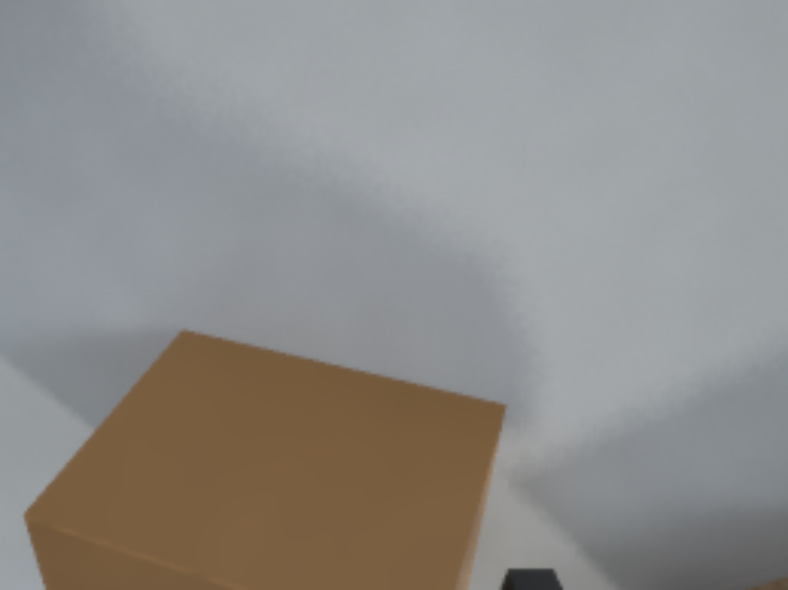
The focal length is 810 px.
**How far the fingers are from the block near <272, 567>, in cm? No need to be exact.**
2 centimetres

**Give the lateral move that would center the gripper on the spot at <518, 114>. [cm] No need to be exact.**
4 centimetres right

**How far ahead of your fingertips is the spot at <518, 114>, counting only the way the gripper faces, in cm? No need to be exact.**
3 centimetres

